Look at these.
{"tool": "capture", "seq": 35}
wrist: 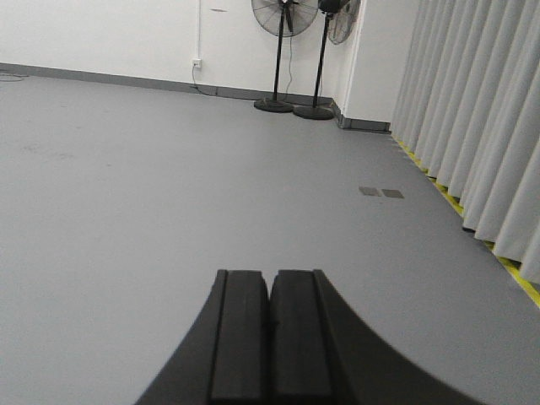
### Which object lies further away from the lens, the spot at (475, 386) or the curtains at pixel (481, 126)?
The curtains at pixel (481, 126)

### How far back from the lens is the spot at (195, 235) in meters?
About 1.86m

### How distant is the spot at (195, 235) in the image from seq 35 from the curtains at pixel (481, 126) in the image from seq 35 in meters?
About 1.56m

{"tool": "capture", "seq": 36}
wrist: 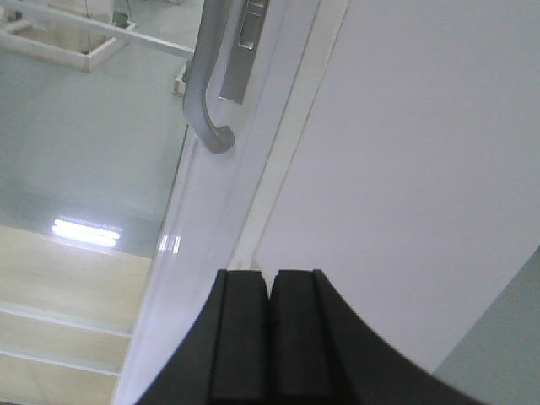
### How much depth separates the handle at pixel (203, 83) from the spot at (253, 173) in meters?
About 0.11m

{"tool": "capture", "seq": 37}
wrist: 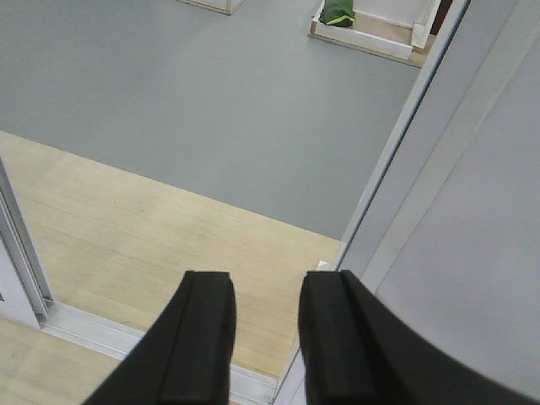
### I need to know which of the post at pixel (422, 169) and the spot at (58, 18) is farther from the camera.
The spot at (58, 18)

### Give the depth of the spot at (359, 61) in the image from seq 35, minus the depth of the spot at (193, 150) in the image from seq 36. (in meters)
2.93m

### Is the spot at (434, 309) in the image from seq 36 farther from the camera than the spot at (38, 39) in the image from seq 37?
No

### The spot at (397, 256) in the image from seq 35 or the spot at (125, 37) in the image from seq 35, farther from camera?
The spot at (125, 37) in the image from seq 35

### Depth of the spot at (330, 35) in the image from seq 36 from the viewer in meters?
About 0.46m

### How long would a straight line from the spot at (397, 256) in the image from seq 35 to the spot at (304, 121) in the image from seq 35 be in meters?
About 2.14m

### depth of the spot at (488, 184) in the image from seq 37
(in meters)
About 0.44m

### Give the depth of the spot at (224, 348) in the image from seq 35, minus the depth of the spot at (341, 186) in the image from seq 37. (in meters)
-1.52m

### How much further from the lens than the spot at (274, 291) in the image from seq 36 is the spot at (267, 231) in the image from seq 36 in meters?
About 0.48m

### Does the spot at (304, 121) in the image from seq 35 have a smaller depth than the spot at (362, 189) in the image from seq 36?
No

